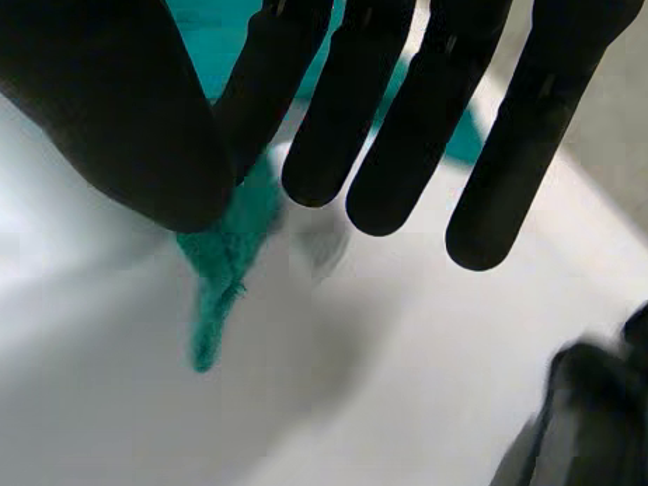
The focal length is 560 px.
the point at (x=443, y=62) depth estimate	13.0 centimeters.
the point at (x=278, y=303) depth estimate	21.2 centimeters.
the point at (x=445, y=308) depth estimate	27.7 centimeters.
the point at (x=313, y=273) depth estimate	23.5 centimeters.
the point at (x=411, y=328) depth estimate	25.2 centimeters.
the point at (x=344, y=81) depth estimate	13.1 centimeters.
